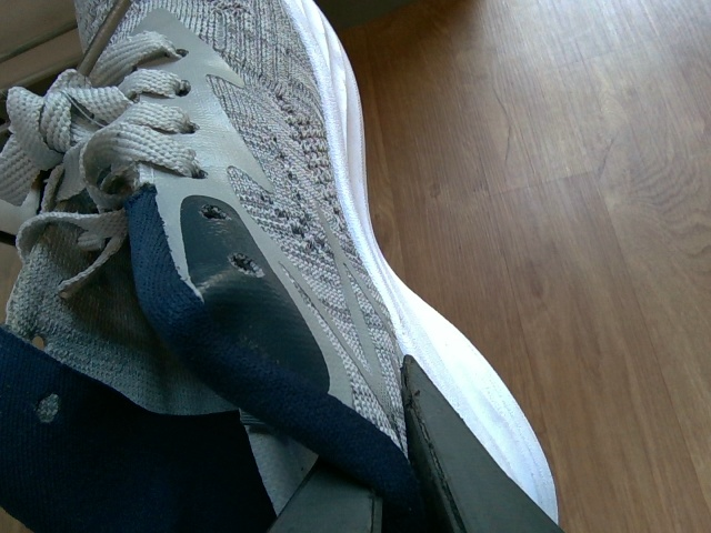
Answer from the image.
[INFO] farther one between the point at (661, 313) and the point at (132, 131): the point at (661, 313)
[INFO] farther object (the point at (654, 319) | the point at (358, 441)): the point at (654, 319)
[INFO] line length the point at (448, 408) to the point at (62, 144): 10.1 centimetres
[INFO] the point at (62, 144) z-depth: 9.9 centimetres
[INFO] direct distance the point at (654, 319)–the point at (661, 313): 0.9 centimetres
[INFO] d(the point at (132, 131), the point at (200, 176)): 1.5 centimetres
